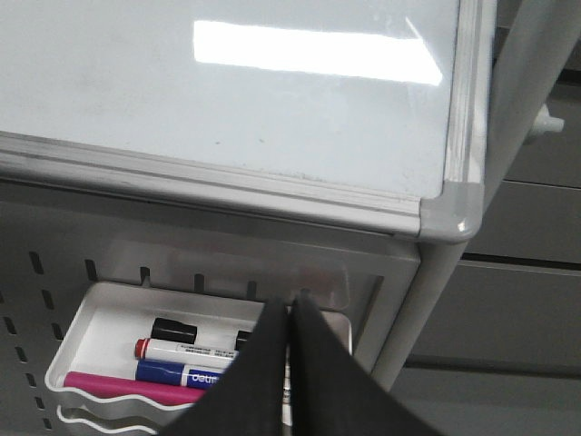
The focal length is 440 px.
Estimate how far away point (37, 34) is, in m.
0.226
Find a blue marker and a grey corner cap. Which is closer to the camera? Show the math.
Blue marker: pixel (168, 372), depth ≈ 30.6 cm
Grey corner cap: pixel (450, 217), depth ≈ 22.8 cm
Compare the depths: 22.8 < 30.6
Closer: grey corner cap
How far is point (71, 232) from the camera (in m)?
0.308
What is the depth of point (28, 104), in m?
0.221
